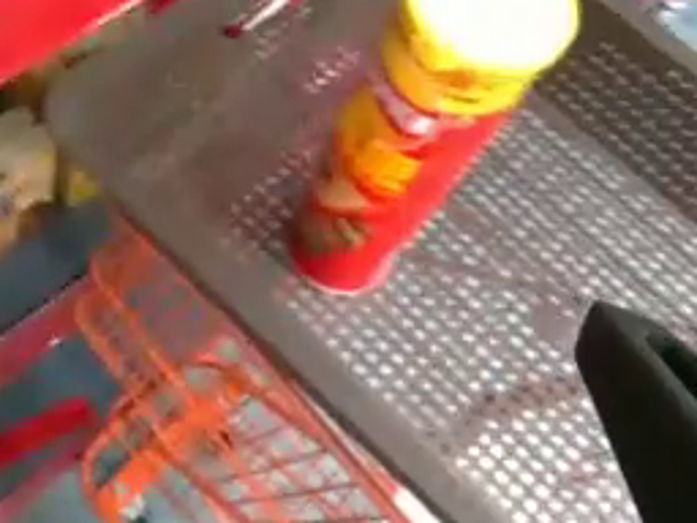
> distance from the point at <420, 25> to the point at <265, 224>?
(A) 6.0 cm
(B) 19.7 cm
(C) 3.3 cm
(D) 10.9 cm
B
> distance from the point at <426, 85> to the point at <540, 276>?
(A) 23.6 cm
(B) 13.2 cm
A
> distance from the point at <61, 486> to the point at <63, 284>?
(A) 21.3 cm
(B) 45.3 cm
B
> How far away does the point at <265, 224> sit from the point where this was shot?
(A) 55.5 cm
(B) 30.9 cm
A
